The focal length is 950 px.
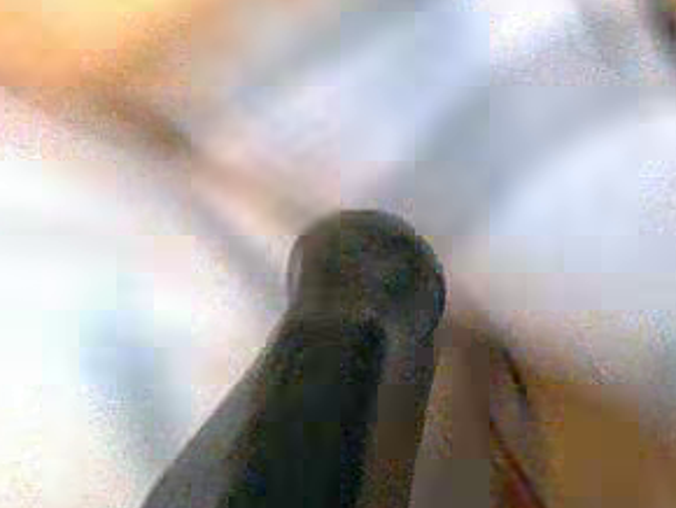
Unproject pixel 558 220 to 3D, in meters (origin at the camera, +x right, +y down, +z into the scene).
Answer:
(0.040, -0.006, 0.169)

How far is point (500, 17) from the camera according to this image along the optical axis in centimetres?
16.9

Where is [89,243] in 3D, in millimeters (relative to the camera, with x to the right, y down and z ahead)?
(-41, -2, 168)

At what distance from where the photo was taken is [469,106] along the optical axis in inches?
6.56

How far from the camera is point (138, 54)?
15.3 centimetres

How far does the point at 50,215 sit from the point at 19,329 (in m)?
0.02

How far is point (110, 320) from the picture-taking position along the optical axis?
16.4cm

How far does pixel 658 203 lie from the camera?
17.3 cm

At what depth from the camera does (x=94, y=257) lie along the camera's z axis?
0.17 metres

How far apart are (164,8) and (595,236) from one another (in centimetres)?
8.4

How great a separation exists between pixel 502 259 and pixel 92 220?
0.231 feet

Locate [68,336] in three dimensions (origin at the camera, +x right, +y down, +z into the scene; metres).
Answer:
(-0.042, 0.013, 0.160)

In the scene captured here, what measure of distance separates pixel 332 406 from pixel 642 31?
0.13 metres

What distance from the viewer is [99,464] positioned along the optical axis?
0.509 feet

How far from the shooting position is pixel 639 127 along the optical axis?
0.566 ft

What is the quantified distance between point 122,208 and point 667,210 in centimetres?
9.9

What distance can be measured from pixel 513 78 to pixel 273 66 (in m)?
0.04

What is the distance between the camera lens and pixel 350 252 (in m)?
0.10
